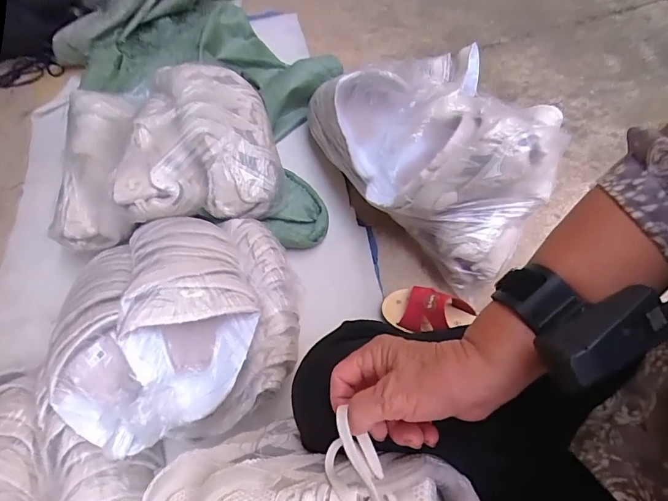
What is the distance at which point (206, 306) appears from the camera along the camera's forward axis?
1.983 feet

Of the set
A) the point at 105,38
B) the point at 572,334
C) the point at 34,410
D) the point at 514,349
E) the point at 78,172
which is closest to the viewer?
the point at 572,334

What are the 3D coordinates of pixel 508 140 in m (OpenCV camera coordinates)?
(0.265, -0.166, 0.643)

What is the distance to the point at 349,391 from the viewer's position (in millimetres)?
312

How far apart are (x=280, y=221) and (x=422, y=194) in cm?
32.5

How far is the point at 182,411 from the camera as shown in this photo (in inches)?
22.54

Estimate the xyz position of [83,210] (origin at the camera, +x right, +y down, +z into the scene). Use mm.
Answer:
(-467, -75, 793)

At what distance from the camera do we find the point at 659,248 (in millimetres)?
257

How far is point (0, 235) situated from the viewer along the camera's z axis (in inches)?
38.19

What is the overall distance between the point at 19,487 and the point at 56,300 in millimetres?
460

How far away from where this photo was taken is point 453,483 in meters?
0.317

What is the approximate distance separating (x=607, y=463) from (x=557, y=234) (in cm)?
14.7

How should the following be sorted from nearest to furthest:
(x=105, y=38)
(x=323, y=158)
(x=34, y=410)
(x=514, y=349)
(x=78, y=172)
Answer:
(x=514, y=349) < (x=34, y=410) < (x=78, y=172) < (x=323, y=158) < (x=105, y=38)

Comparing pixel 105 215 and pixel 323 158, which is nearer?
pixel 105 215

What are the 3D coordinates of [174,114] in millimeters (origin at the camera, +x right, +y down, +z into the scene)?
(-308, -263, 821)

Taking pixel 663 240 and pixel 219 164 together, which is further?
pixel 219 164

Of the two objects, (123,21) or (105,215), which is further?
(123,21)

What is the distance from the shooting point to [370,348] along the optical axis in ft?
1.002

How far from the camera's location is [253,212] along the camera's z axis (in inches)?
33.75

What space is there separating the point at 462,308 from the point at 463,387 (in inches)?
20.56

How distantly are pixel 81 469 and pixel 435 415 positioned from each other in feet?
1.845

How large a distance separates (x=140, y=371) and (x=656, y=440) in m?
0.551

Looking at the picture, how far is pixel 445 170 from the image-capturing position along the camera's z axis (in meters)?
0.689
